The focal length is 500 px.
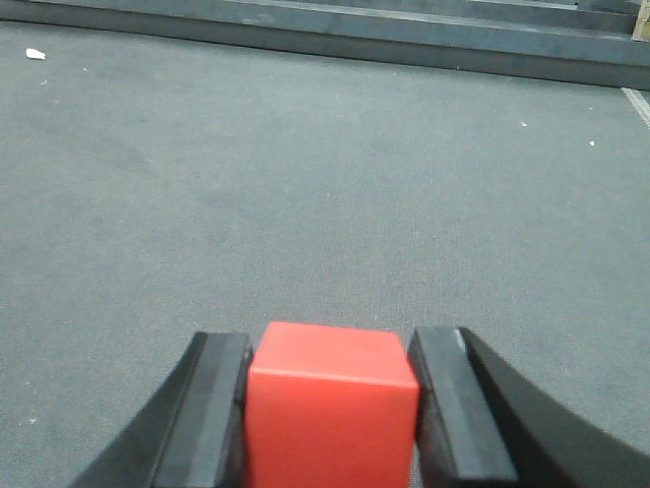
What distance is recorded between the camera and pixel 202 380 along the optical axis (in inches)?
3.64

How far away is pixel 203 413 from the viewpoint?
0.084m

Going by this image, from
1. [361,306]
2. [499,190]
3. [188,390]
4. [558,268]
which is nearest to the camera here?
[188,390]

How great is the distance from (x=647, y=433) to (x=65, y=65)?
91.6cm

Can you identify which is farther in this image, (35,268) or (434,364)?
(35,268)

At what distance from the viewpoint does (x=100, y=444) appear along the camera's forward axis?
0.351m

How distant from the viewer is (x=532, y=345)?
44.2 cm

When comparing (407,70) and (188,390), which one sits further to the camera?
(407,70)

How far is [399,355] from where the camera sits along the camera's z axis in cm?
10.7

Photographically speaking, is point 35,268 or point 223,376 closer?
point 223,376

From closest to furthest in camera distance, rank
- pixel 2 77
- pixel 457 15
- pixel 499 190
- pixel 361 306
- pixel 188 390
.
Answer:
pixel 188 390, pixel 361 306, pixel 499 190, pixel 2 77, pixel 457 15

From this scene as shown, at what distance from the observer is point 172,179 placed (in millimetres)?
609

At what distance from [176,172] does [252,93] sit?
0.238 metres

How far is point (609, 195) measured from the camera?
2.044ft

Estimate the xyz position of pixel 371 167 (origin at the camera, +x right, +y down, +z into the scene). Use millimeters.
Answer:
(60, -76, 651)

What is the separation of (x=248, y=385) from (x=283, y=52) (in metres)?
0.903

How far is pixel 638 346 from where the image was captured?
1.463ft

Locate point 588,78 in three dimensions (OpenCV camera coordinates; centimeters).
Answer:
(44.8, -25.1, 86.3)

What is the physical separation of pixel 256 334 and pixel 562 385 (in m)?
0.255

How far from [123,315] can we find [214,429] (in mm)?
399

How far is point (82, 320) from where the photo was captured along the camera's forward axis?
43.6cm

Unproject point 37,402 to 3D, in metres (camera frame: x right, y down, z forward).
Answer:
(-0.213, 0.131, 0.374)

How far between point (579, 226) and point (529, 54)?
1.324 feet
